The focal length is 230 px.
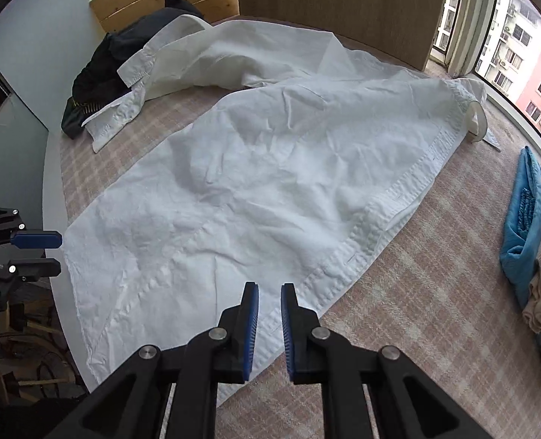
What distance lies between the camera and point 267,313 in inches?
6.35

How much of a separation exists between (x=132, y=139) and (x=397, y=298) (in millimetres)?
371

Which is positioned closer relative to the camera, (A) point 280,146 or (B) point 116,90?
(A) point 280,146

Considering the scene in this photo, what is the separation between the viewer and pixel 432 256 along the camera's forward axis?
0.542 feet

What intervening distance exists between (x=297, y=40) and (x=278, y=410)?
442mm

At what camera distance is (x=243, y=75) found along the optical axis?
28.0 cm

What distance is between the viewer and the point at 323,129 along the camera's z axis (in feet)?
0.737

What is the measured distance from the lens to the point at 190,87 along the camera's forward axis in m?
0.310

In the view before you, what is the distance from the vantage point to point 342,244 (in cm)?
17.6

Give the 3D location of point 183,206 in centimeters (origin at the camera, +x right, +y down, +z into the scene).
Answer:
(-8.1, -1.3, 20.5)

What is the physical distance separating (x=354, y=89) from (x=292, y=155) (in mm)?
117

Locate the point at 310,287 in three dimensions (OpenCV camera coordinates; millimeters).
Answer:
(30, 51, 168)

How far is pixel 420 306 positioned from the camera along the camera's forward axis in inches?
5.92

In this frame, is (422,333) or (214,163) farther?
(214,163)

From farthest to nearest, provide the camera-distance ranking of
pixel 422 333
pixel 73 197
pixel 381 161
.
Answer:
pixel 73 197
pixel 381 161
pixel 422 333

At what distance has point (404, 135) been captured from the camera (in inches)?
8.54

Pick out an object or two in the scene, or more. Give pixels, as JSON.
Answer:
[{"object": "blue garment", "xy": [523, 223]}]

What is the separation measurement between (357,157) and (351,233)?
0.081 metres
